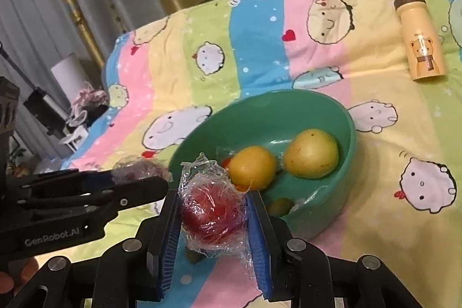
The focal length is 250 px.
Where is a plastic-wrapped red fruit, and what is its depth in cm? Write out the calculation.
Pixel: (213, 207)
Opposite edges: (211, 181), (214, 246)
Span in the image = sqrt((214 - 211)^2 + (246 - 181)^2) = 65 px
Physical span ≈ 3.1 cm
Depth = focal length * physical span / span in the image = 250 * 3.1 / 65 = 11.9 cm
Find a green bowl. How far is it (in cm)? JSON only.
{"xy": [270, 118], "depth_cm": 33.6}
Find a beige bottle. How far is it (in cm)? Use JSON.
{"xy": [416, 18], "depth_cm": 27.3}
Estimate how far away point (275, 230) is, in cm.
8.7
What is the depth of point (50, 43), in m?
1.235
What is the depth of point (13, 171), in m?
1.839
